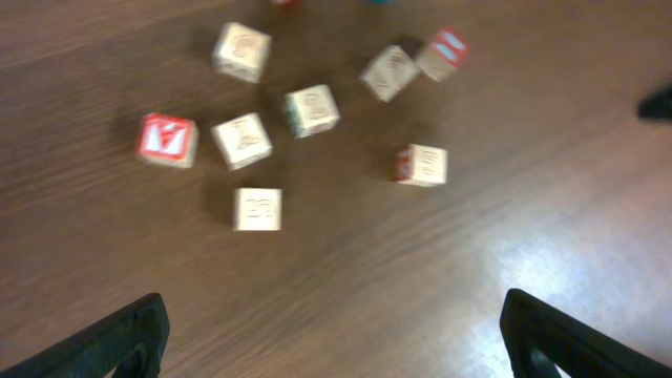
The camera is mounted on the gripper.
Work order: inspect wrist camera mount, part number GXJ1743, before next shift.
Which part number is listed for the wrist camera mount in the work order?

The part number listed is GXJ1743.

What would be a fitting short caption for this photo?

Small blocks scattered on a wooden surface

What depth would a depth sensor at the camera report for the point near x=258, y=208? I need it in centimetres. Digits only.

24.9

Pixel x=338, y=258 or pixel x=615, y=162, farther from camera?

pixel x=615, y=162

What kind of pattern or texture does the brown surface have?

It has a streaky wood-grain pattern.

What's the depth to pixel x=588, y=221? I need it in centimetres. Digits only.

35.8

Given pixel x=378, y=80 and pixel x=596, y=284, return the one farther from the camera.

pixel x=596, y=284

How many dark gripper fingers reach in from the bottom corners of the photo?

There are two gripper fingers.

